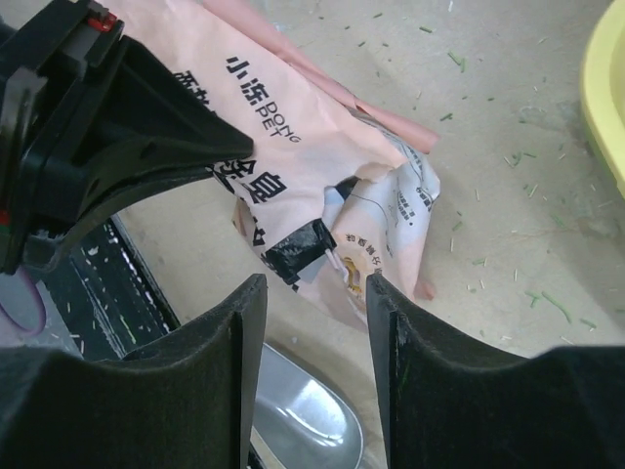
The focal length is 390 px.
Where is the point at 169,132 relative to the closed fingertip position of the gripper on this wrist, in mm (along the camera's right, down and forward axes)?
(-67, -65, 25)

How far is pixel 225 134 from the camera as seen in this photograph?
0.197 meters

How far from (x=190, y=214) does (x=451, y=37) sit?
28.9 cm

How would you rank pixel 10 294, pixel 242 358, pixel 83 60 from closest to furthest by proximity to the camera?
pixel 242 358, pixel 83 60, pixel 10 294

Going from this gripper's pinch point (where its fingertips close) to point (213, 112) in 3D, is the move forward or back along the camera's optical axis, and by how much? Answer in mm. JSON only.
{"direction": "forward", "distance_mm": 55}

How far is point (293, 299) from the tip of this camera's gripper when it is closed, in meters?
0.213

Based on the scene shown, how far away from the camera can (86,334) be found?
415 mm

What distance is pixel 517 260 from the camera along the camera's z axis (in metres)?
0.305

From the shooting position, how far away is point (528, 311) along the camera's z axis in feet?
0.993

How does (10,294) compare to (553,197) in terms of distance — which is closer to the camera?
(553,197)

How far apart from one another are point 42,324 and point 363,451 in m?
0.379

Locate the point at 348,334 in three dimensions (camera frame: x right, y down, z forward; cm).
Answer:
(2.6, 8.5, 34.4)

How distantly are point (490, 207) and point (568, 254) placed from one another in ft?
0.223

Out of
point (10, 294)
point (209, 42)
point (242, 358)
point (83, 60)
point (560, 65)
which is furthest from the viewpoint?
point (10, 294)

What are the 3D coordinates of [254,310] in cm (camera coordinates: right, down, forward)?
(-2.0, 2.2, 11.7)

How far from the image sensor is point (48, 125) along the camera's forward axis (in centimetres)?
11.9

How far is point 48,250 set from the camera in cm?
13.4

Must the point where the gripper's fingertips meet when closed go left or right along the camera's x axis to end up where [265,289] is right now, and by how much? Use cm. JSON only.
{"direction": "left", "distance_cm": 1.9}

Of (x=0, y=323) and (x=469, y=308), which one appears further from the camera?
(x=0, y=323)

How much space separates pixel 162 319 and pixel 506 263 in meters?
0.331

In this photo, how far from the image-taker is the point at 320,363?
1.151 ft

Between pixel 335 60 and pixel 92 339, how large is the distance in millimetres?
382

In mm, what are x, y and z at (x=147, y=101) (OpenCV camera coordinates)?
(-78, -63, 173)

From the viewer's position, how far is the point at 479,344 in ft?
0.266

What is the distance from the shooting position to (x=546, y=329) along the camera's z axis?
0.981 feet

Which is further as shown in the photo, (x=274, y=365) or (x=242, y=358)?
(x=274, y=365)

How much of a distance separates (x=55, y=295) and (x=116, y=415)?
0.470 meters
